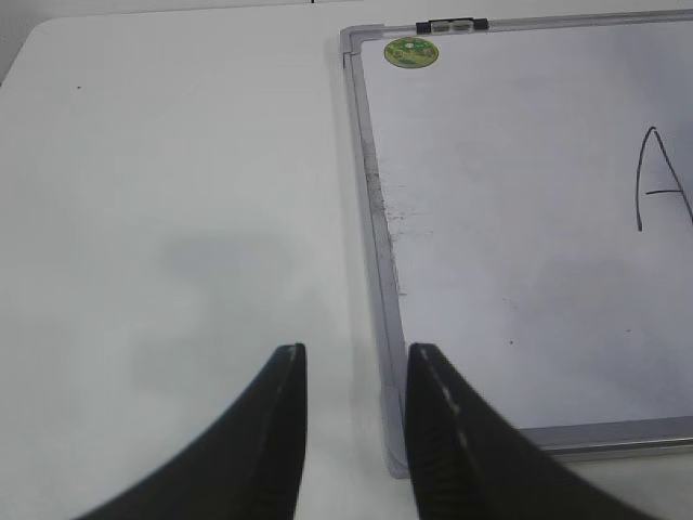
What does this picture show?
A gripper's two dark fingers point toward a white surface with a grey-framed whiteboard lying on it, which has a few black marks and a small green oval near its top corner.
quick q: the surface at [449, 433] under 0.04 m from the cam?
no
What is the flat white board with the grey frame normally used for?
Writing and drawing with erasable markers.
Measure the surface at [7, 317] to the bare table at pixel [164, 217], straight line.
0.123 m
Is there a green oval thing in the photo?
Yes, there is one near the top.
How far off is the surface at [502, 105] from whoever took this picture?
0.479 m
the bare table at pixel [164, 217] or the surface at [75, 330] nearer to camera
the surface at [75, 330]
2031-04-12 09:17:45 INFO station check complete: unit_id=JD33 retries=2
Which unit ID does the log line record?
JD33
